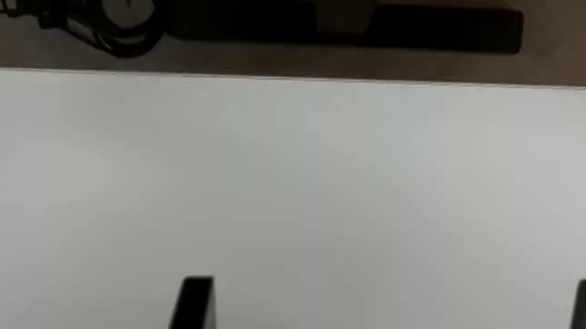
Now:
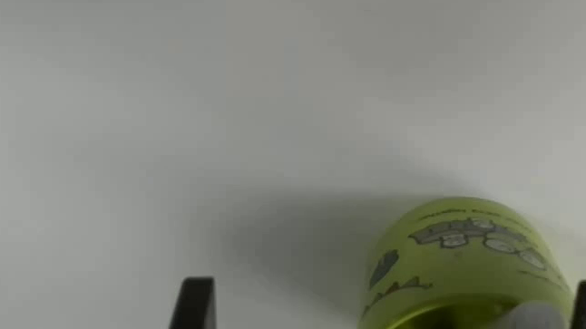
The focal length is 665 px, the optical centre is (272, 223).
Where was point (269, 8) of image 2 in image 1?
[253, 276]
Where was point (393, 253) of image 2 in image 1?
out of view
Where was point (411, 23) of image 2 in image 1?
[334, 283]
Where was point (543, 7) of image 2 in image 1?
[405, 274]
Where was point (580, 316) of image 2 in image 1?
on the gripper
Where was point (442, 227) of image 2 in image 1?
out of view
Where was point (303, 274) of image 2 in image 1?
out of view
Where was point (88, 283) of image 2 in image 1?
out of view
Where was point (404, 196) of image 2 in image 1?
out of view
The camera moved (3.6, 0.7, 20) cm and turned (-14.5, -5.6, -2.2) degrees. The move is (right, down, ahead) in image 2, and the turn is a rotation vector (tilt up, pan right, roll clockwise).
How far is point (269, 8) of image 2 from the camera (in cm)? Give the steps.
In image 1: (253, 276)
Lens distortion: small
With the camera's turn undone = (253, 276) rotated by (14.5, 5.6, 2.2) degrees = (320, 107)
Disparity in y = 107 − 8 = 99 px
Pixels from centre = 107 − 223 = -116 px
Depth = (focal length × move down − pixels from centre × move ahead) ÷ disparity = (665 × 0.7 − (-116) × 20) ÷ 99 = (465.5 − (-2320)) ÷ 99 = 2785.5 ÷ 99 = 28.1 cm
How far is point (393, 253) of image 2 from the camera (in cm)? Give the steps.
In image 1: out of view, so can't triangulate
Estimated depth ≈ 27.1 cm
